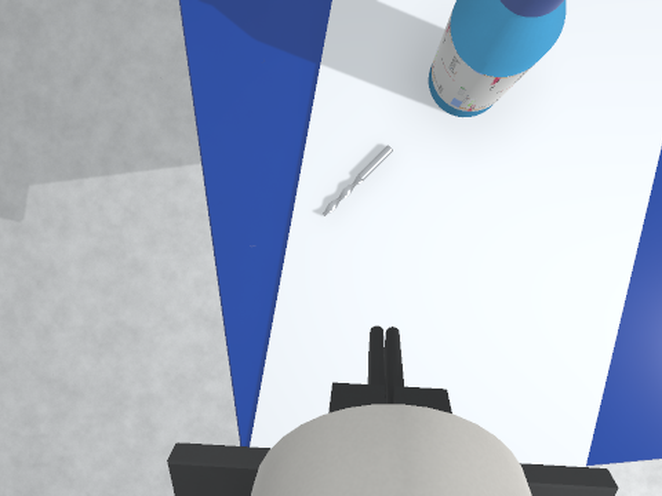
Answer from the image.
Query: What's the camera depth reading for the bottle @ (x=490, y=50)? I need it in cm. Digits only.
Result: 17.8
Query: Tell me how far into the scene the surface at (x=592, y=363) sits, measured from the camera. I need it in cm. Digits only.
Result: 27.1
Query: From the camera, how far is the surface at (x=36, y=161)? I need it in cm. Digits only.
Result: 125.7
